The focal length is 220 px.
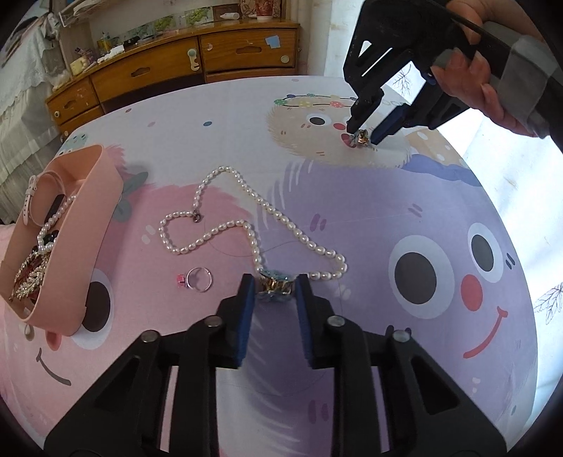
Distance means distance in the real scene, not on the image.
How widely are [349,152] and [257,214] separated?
0.117 meters

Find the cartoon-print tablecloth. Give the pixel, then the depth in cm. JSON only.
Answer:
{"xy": [387, 197], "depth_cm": 17.3}

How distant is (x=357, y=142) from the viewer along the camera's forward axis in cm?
21.4

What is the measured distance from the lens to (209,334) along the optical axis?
6.8cm

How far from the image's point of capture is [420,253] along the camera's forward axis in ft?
0.471

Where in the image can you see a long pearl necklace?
(246, 225)

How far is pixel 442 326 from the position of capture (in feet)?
0.362

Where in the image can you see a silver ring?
(200, 278)

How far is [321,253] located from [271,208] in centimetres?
4.9

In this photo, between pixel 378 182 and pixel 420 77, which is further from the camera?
pixel 420 77

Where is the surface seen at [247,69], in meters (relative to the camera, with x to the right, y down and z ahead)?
(-0.107, -0.563, 0.659)

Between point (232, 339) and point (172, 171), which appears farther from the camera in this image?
point (172, 171)

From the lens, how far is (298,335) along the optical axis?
11.5 cm

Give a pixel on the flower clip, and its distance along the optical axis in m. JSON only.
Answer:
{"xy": [362, 138], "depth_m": 0.204}

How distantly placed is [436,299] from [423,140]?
0.216 metres

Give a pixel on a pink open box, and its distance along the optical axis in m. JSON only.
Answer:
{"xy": [102, 225], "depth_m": 0.146}

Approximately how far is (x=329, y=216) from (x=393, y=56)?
0.459 feet

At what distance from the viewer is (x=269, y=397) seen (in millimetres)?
94

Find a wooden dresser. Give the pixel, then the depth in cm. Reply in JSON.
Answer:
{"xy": [197, 60], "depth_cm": 58.7}

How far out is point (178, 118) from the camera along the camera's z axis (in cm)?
24.4

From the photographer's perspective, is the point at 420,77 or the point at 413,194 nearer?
the point at 413,194

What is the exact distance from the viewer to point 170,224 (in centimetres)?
15.6

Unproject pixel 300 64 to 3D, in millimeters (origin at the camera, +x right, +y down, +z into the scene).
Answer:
(90, -586, 652)
